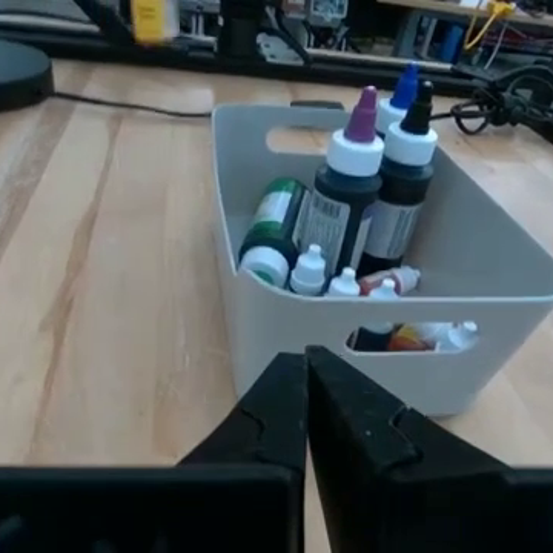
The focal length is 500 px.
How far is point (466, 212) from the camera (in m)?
0.275
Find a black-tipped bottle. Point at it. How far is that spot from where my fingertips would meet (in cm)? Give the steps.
Where the fingertips would meet: at (305, 364), depth ≈ 10.9 cm
Black-tipped bottle: at (412, 137), depth ≈ 26.2 cm
Ahead = object depth − fingertip depth = 26.2 − 10.9 = 15.3 cm
Right of the fingertips ≈ 7.1 cm
Down from the fingertips ≈ -9.3 cm
Straight-line distance = √(ahead² + right² + down²) = √(15.3² + 7.1² + (-9.3)²) = 19.3 cm
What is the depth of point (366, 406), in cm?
7.6
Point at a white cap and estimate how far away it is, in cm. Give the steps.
Pixel: (264, 261)
Edge pixels: (244, 253), (287, 274)
Size in pixels = √((287 − 244)² + (274 − 253)²) = 48 px
True size ≈ 2.6 cm
Distance = focal length × true size / size in pixels = 500 × 2.6 / 48 = 27.1 cm
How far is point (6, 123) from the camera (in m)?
0.442
